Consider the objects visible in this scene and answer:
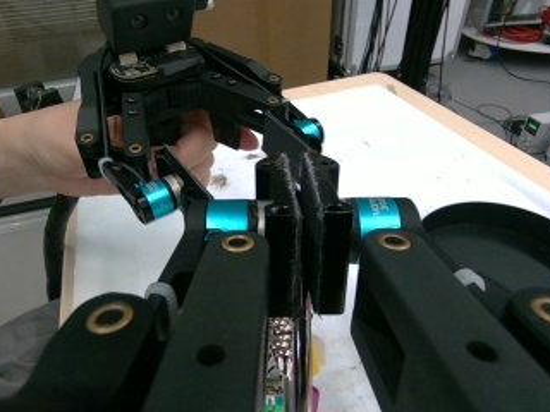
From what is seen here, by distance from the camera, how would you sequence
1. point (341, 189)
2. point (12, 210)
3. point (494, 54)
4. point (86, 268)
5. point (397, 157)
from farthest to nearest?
point (494, 54), point (12, 210), point (397, 157), point (341, 189), point (86, 268)

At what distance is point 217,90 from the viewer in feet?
0.646

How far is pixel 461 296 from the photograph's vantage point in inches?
2.43

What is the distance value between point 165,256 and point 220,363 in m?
0.330

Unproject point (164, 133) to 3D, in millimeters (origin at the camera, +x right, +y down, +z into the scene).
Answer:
(-67, -44, 224)

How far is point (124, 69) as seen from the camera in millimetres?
187

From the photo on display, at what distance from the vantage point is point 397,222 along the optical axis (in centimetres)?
9.1

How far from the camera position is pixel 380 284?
2.73 inches

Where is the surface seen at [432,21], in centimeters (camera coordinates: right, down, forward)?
(52.4, -61.7, 125.3)

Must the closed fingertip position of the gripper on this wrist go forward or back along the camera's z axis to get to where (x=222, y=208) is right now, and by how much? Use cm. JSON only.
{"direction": "back", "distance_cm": 1.8}

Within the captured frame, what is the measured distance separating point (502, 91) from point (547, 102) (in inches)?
8.92

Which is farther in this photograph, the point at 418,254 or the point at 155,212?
the point at 155,212

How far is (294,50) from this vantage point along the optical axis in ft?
6.000

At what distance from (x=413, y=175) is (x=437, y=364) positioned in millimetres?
431

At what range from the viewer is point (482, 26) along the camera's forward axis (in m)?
2.603

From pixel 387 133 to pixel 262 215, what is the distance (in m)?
0.485

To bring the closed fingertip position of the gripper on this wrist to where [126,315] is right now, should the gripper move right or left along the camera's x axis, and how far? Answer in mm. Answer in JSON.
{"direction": "left", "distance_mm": 29}

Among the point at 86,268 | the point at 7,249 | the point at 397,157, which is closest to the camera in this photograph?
the point at 86,268

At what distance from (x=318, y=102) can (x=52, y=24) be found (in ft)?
6.041

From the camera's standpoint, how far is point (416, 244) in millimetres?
75

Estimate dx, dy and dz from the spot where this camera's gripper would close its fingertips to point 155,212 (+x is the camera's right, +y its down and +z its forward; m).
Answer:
(-0.053, -0.006, 0.035)

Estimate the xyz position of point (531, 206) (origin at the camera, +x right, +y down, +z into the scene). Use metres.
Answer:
(0.273, 0.001, 0.401)

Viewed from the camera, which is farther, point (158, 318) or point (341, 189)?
point (341, 189)

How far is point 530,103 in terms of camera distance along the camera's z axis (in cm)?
205.5

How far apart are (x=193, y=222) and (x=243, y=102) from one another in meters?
0.115

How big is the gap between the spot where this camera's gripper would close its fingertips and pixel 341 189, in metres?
0.331

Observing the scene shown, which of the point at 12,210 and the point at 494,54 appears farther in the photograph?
the point at 494,54
